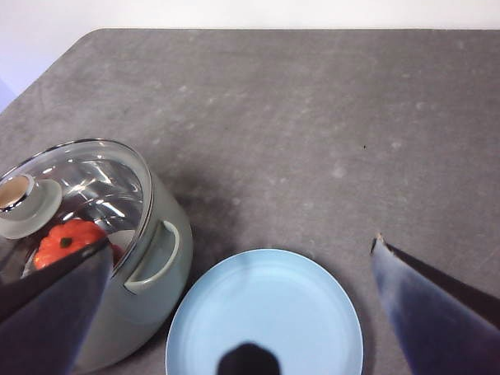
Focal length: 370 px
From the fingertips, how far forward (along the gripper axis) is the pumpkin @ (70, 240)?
Approximately 24 centimetres.

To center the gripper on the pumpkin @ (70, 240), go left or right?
For the pumpkin @ (70, 240), it's left.

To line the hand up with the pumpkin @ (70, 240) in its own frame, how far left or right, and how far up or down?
Move 19 centimetres left and 14 centimetres down.

